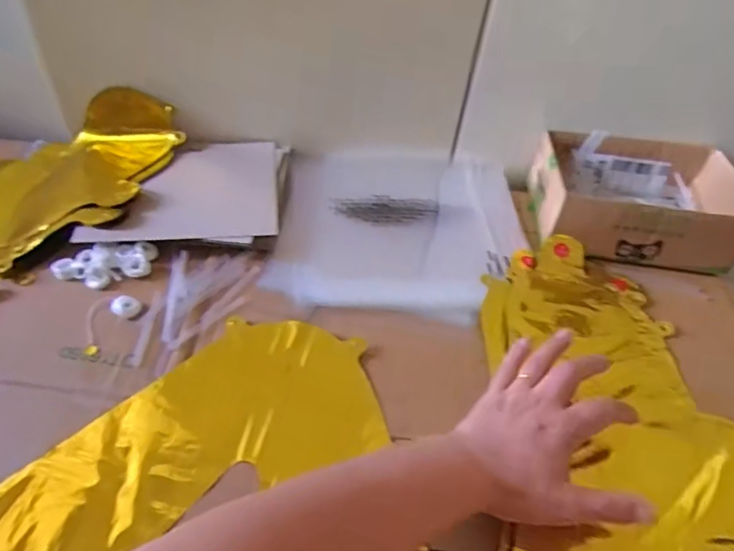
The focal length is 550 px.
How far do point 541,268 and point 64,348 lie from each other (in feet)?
1.451

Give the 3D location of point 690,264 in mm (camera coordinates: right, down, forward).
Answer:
(312, -11, 568)

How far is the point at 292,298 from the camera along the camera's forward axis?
50.3cm

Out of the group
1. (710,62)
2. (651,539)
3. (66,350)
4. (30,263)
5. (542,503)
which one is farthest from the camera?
(710,62)

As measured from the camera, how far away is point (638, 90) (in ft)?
2.214

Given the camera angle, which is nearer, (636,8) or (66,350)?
(66,350)

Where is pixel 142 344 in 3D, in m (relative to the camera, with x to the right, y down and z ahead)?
(-0.193, 0.059, 0.459)

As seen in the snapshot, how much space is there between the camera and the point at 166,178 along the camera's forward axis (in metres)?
0.572

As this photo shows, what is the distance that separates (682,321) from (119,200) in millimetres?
556

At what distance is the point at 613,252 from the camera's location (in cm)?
57.5

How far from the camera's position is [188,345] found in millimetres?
465

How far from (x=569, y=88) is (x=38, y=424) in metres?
0.668

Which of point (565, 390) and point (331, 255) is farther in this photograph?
point (331, 255)

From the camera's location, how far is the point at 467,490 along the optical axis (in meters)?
0.331

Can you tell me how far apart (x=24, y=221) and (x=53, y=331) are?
0.683 feet

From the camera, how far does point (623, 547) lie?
0.387 metres

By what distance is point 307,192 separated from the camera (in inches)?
23.85

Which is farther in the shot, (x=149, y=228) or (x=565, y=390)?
(x=149, y=228)

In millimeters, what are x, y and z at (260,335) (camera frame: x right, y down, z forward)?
(-93, 52, 475)

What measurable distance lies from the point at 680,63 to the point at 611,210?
240 mm

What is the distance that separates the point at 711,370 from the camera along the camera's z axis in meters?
0.499

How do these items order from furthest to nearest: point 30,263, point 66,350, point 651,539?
1. point 30,263
2. point 66,350
3. point 651,539

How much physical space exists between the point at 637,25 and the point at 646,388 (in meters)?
0.427
